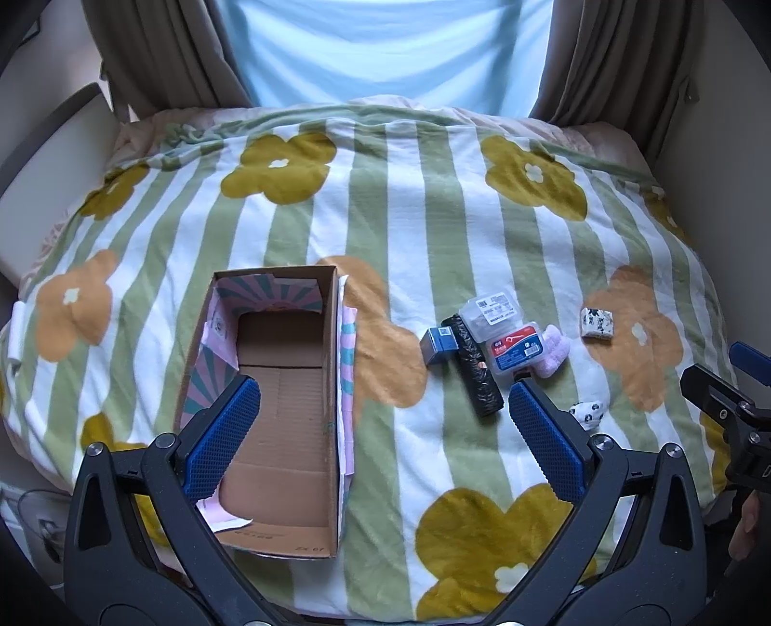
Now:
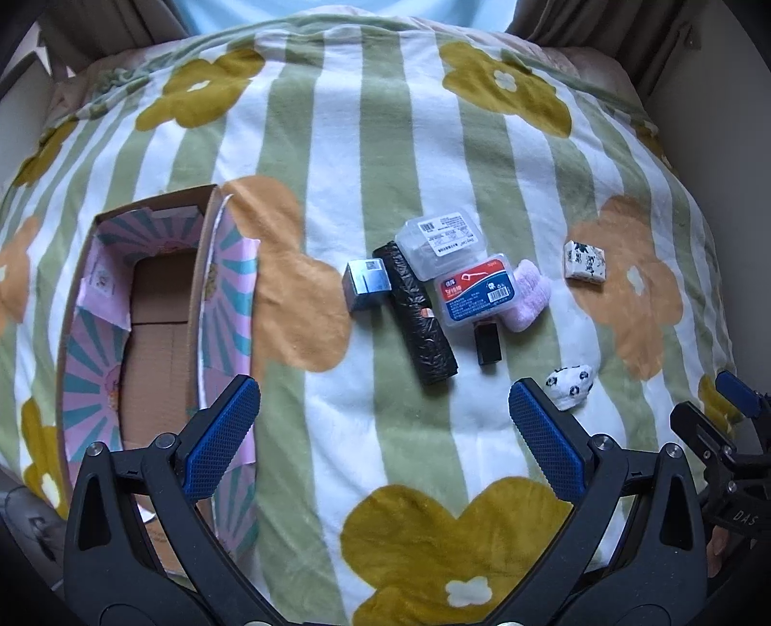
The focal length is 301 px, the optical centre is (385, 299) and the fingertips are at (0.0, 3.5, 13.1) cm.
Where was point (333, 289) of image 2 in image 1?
[414, 348]
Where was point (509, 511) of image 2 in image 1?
[543, 509]
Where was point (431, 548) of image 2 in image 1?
[485, 540]
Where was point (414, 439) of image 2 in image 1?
[472, 456]
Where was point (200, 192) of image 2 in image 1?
[321, 271]
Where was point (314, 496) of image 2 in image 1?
[398, 498]
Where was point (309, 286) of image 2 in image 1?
[396, 346]
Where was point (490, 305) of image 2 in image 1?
[526, 358]
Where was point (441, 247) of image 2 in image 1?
[492, 318]
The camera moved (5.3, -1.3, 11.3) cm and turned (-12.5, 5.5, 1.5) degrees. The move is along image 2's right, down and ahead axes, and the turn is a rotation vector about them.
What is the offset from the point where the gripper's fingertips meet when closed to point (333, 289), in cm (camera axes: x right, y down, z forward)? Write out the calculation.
Same point in image 1: (414, 348)
Lens distortion: small
With the camera's turn undone = (414, 348) rotated by (12.5, -5.5, -1.5) degrees = (385, 281)
Parallax in x = 385 - 333 = 52 px
Pixels from centre = 385 - 385 = 0 px
Depth = (focal length · move right - pixels from centre · move ahead) / parallax = (301 · 5.3 - 0 · 11.3) / 52 = (1595.3 - 0) / 52 = 1595.3 / 52 = 30.7 cm
Right of the camera = (x - centre x) · depth / focal length = (333 - 385) · 30.7 / 301 = -5.3 cm
Down from the camera = (y - centre y) · depth / focal length = (289 - 299) · 30.7 / 301 = -1.0 cm
Offset = (right, down, depth) - fingertips = (-5.3, -1.0, 30.7) - (0.0, 3.5, 13.1) = (-5.3, -4.5, 17.6) cm
Between the fingers? no
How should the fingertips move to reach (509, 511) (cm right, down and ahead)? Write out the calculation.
Same point in image 1: (543, 509)
Lens distortion: too large to triangulate
Depth ≈ 20.4 cm
Right of the camera ≈ 11.3 cm
Down from the camera ≈ 19.3 cm
Offset = (right, down, depth) - fingertips = (11.3, 19.3, 20.4) - (0.0, 3.5, 13.1) = (11.3, 15.8, 7.3) cm
Between the fingers? no
